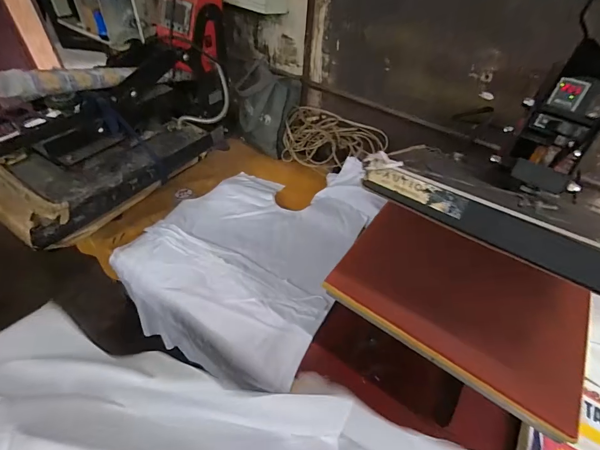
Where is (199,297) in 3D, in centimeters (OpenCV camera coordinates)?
(-23.8, 17.2, 76.2)

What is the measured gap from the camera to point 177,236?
86.4 cm

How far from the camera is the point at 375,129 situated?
112.0 centimetres

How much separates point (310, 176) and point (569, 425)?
0.91 m

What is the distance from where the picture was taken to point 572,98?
630mm

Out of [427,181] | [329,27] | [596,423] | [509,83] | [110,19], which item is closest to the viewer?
[427,181]

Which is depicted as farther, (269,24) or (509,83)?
(269,24)

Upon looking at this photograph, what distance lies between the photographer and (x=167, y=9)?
0.91 metres

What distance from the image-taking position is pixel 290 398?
0.42m

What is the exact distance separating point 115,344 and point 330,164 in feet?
3.22

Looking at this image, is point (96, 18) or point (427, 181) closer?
point (427, 181)

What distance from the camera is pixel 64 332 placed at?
52.0cm

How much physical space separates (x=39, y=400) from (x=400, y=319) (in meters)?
0.51

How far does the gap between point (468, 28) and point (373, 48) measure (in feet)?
0.86

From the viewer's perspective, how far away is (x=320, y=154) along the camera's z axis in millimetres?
1173

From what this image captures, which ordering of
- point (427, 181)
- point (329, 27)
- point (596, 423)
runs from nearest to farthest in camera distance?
point (427, 181), point (596, 423), point (329, 27)

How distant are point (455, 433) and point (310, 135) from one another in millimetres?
920

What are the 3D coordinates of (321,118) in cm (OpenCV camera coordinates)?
(7.5, -38.2, 115.3)

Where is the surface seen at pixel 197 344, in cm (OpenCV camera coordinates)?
(-24.3, 28.3, 76.0)

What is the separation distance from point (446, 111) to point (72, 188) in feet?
3.32

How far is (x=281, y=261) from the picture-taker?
0.85 metres

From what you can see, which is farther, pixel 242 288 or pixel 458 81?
pixel 458 81

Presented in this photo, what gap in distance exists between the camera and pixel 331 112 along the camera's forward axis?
1.17 m
